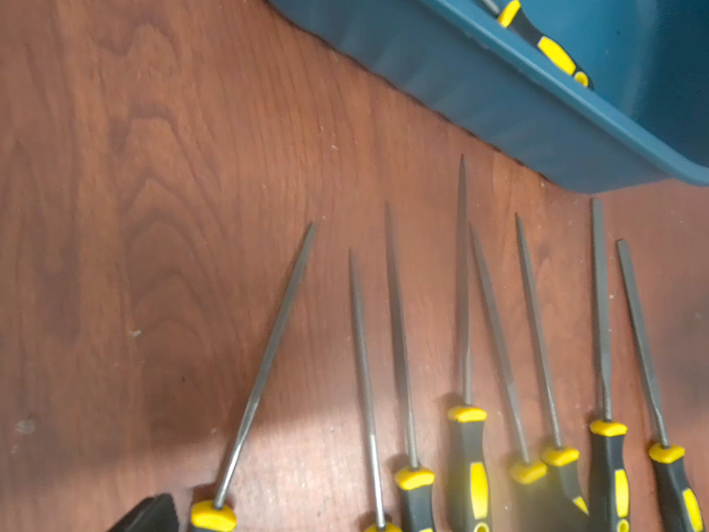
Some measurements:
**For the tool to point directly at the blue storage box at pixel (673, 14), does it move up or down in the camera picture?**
Up

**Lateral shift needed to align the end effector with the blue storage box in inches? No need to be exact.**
Right 7 inches

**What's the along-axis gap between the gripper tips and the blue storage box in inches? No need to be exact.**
8 inches

